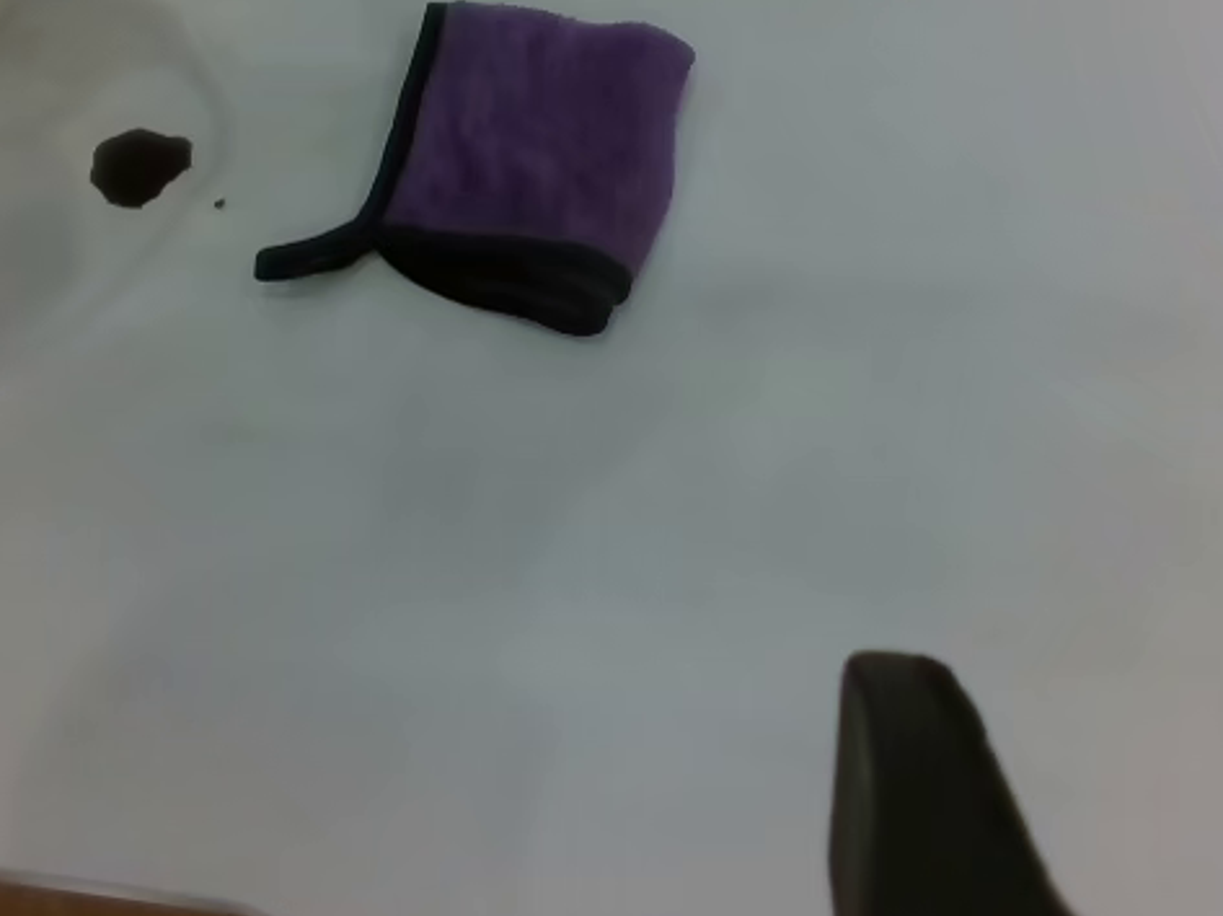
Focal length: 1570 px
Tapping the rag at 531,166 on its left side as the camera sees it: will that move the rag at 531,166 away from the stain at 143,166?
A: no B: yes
B
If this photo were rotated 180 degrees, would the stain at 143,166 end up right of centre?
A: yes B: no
A
